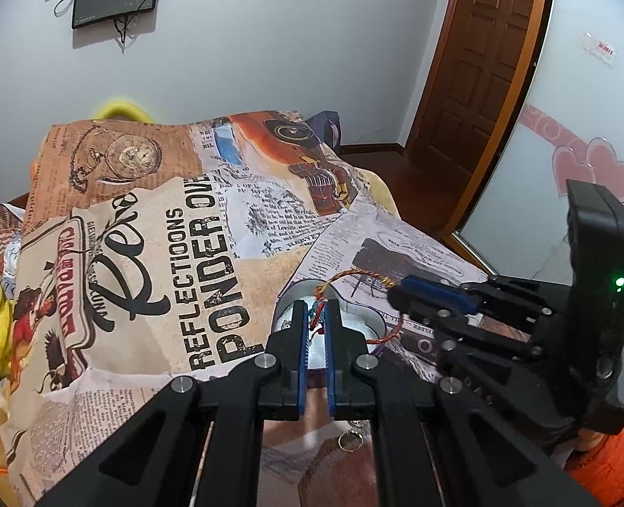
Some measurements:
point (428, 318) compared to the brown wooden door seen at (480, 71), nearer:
point (428, 318)
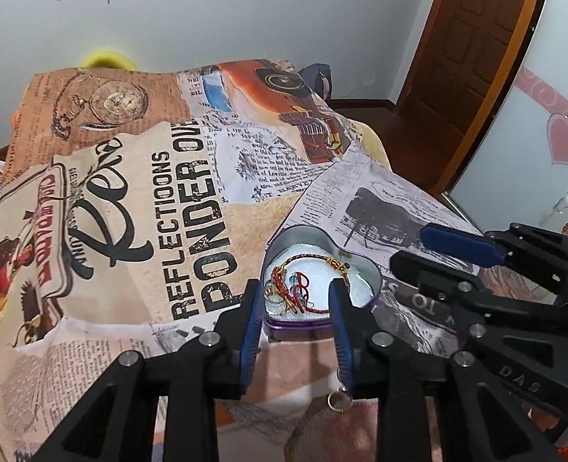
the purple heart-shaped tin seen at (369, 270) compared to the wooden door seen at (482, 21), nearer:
purple heart-shaped tin
